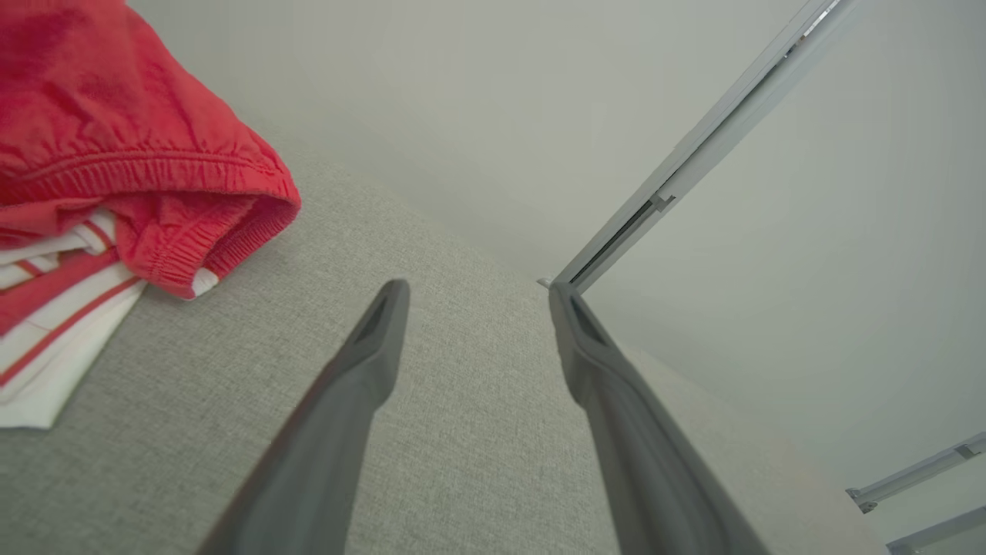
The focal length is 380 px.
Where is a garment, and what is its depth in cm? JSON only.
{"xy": [125, 141], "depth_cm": 14.5}
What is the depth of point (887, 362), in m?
0.778
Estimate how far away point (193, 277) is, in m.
0.177
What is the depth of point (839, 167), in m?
0.601
